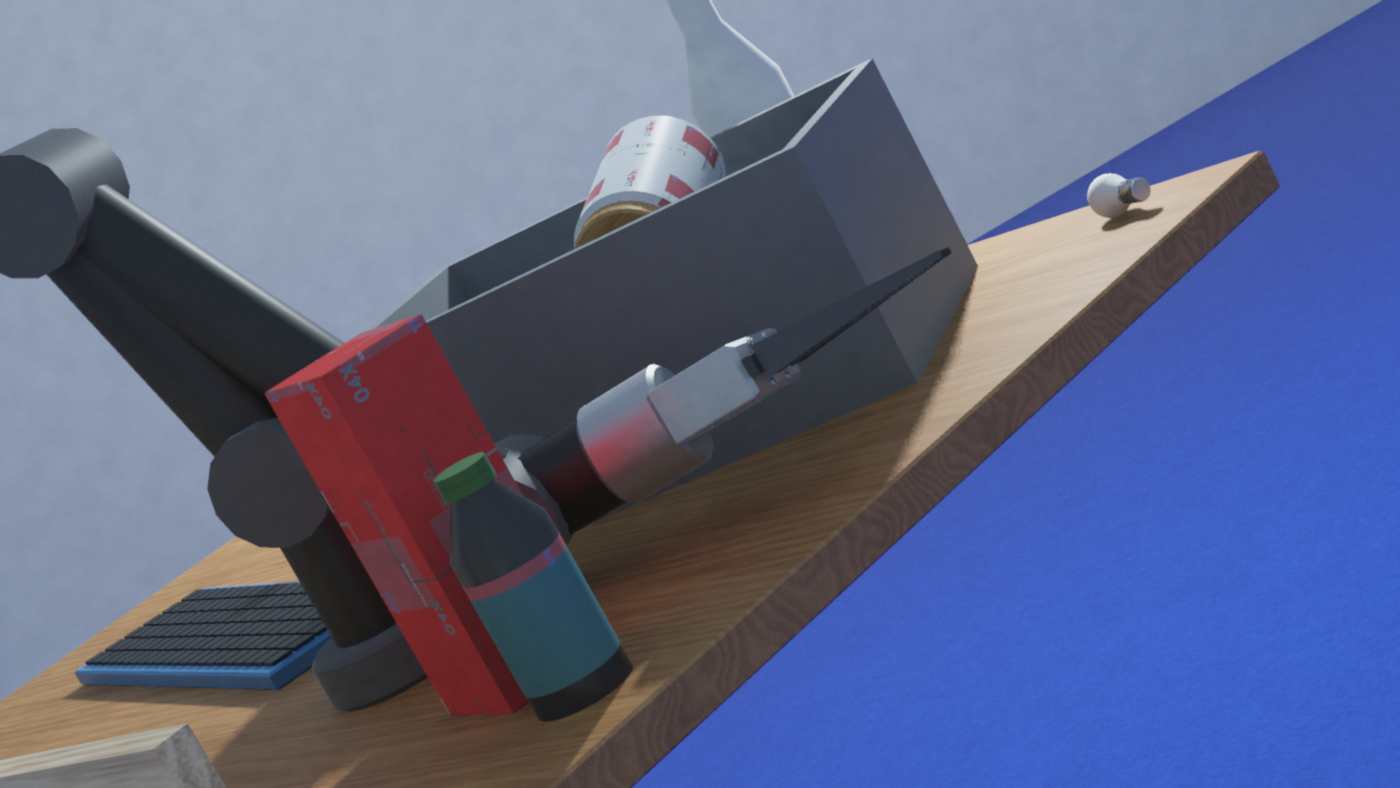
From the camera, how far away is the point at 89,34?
4970mm

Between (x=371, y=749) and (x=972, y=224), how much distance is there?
413.8cm

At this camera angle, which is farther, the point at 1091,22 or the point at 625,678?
the point at 1091,22

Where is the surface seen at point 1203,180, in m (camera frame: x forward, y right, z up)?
(1.729, 0.345, 0.146)

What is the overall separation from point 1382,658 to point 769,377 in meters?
1.264

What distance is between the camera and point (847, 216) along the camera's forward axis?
160.9cm

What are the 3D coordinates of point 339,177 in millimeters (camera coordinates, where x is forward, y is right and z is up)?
(5115, -730, 438)

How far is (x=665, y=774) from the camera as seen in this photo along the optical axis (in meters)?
3.265

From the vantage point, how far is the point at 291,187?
509.2 cm

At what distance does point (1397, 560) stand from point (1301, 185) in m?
1.855

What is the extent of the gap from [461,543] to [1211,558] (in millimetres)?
1859

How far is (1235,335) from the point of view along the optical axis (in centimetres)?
381.5

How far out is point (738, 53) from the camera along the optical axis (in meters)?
1.893

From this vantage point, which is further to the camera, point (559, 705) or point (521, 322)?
point (521, 322)

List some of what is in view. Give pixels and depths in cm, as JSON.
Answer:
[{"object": "bottle", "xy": [529, 593], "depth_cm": 129.7}, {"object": "box", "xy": [390, 498], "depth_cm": 133.9}]

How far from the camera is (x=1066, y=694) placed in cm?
284.1

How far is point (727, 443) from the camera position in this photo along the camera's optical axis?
1.648m

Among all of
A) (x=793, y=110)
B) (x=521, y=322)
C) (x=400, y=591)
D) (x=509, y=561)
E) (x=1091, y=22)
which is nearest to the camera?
(x=509, y=561)
